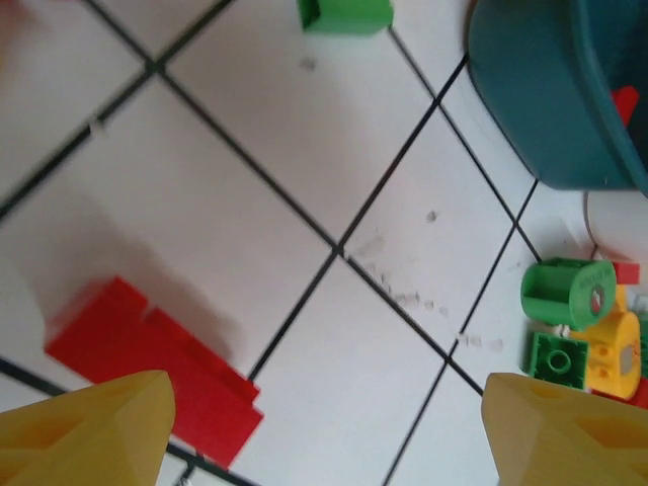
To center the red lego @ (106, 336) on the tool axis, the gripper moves 6cm left and 0cm up.
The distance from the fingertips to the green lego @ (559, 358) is 23cm.
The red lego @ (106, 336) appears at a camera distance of 11cm.
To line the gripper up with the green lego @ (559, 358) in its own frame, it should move 15cm right and 11cm down.
